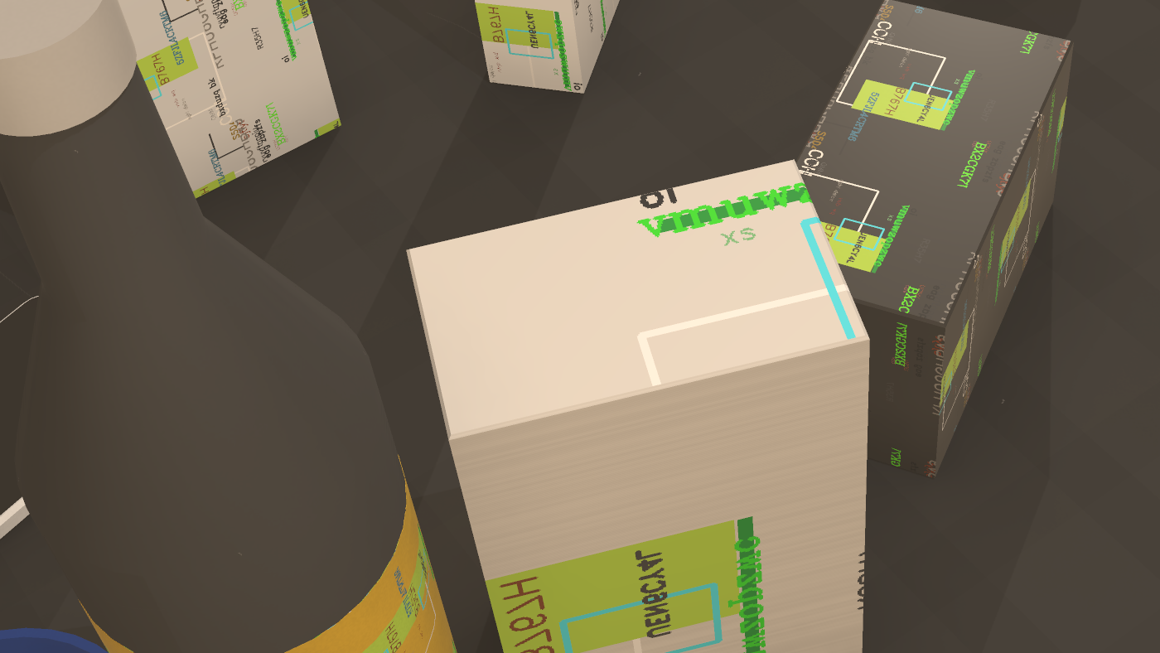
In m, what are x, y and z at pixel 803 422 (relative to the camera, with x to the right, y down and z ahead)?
(0.052, 0.022, 0.450)

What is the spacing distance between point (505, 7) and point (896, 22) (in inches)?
5.91

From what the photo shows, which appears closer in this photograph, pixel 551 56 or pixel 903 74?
pixel 903 74

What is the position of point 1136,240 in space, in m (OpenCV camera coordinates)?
(0.187, -0.029, 0.648)

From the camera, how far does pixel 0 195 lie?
0.716 meters

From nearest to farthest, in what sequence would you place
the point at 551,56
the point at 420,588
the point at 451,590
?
the point at 420,588, the point at 451,590, the point at 551,56

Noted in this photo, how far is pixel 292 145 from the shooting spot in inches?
28.09

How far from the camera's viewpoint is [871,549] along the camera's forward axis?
58.2 centimetres

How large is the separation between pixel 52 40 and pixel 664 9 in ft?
1.514

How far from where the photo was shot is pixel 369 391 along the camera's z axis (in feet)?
1.304

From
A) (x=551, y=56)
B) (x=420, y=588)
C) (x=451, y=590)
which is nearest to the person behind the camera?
(x=420, y=588)

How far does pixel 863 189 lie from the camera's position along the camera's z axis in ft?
1.881

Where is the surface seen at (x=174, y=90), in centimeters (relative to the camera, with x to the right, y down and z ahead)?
(-14.0, -8.1, 66.7)

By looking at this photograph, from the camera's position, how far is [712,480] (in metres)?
0.459

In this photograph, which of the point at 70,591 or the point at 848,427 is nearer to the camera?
the point at 848,427

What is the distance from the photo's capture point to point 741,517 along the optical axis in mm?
474

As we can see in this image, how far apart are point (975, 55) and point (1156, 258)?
0.326 feet

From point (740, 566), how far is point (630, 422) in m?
0.074

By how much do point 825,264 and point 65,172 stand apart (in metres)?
0.188

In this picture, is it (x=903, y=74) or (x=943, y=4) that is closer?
(x=903, y=74)

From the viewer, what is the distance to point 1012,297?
63.6 centimetres

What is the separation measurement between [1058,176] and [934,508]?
0.147 m

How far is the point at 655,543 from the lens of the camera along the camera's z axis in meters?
0.474
